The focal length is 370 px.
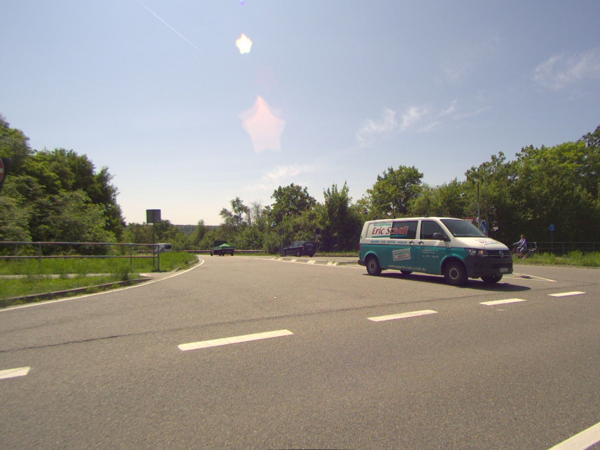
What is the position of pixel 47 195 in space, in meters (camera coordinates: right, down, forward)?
(-20.86, -2.34, 31.30)

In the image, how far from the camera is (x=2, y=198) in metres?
20.6

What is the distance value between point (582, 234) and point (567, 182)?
6.27m

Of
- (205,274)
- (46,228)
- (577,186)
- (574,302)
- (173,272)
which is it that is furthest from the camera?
(577,186)

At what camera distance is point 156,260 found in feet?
51.8

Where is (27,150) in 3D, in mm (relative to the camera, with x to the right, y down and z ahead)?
(-22105, -5767, 30776)

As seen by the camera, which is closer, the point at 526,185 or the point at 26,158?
the point at 26,158

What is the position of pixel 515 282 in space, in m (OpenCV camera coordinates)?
(6.07, 1.56, 10.18)

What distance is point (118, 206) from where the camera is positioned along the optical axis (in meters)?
43.8

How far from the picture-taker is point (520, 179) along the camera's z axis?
115 feet

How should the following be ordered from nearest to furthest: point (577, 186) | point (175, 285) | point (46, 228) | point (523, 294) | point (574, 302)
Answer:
point (574, 302) < point (523, 294) < point (175, 285) < point (46, 228) < point (577, 186)

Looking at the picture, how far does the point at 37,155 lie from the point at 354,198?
3193cm

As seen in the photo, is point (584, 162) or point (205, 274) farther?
point (584, 162)

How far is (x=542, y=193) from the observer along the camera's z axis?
108 ft

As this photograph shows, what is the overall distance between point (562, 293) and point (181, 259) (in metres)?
15.7

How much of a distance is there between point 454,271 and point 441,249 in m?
0.71

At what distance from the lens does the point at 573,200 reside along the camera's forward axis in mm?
32667

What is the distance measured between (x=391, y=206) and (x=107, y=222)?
33035mm

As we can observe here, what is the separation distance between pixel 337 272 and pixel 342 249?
78.8ft

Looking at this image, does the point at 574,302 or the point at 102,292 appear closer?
the point at 574,302

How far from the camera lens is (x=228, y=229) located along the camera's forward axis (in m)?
68.7

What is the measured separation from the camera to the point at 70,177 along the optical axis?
37005mm

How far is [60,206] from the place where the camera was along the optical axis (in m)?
33.1
